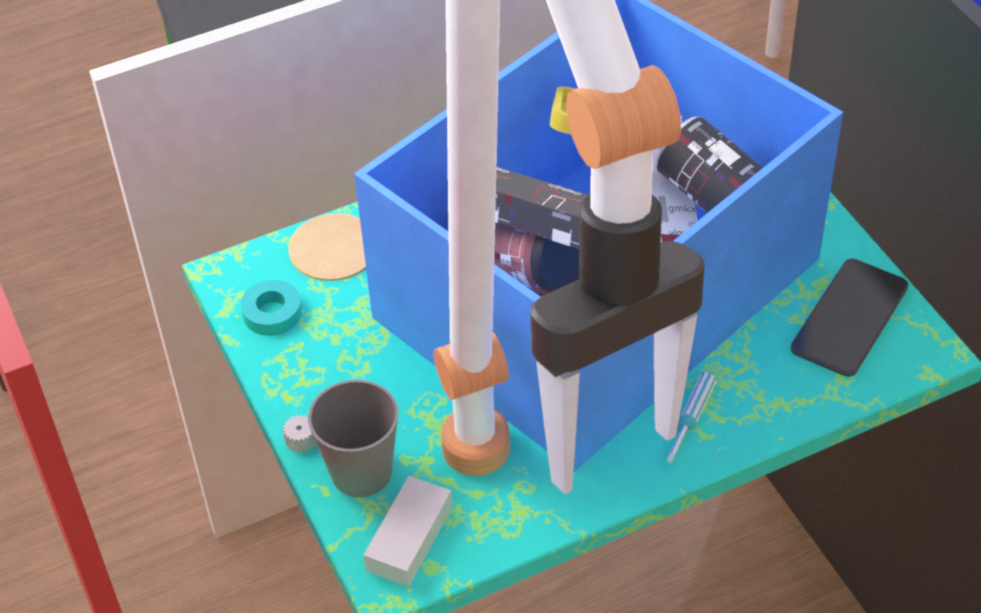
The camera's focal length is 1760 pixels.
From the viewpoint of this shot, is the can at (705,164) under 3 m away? Yes.
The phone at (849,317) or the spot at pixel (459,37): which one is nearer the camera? The spot at pixel (459,37) is closer to the camera.
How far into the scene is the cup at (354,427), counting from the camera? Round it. Depth: 1.8 m.
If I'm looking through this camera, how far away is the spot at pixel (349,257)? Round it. 2.0 m.
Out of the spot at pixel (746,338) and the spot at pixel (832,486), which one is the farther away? The spot at pixel (832,486), I'd say.
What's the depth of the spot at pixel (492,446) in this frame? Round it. That's 1.8 m.
